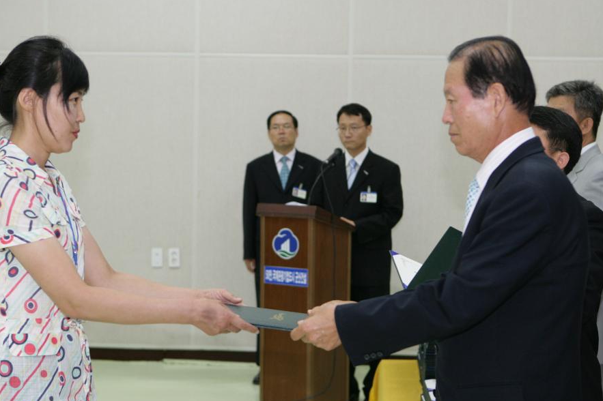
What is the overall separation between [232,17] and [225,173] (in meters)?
1.22

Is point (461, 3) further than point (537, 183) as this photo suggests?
Yes

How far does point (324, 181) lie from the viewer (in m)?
5.20

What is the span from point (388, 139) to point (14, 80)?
4877mm

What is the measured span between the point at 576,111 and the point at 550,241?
157 centimetres

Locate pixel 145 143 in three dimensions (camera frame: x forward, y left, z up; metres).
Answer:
(6.58, 1.23, 0.45)

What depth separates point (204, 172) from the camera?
657 centimetres

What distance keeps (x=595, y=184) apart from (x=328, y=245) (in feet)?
7.39

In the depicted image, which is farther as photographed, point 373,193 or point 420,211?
point 420,211

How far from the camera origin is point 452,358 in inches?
66.3

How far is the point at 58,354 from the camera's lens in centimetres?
168

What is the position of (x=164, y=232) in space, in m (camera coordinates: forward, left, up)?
(6.58, 1.09, -0.25)

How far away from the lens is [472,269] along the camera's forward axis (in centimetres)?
163

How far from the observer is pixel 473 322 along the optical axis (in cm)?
164

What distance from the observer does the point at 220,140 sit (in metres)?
6.56

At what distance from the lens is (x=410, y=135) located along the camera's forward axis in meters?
6.45

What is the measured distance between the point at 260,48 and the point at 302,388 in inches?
113

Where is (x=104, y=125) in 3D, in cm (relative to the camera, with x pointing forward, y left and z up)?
(660, 156, 59)

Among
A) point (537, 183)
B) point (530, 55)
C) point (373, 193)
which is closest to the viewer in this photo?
point (537, 183)

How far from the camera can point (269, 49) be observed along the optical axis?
257 inches

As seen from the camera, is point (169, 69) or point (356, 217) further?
point (169, 69)

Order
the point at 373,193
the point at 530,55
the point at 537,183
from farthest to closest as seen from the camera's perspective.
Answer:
the point at 530,55
the point at 373,193
the point at 537,183

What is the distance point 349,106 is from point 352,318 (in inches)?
147
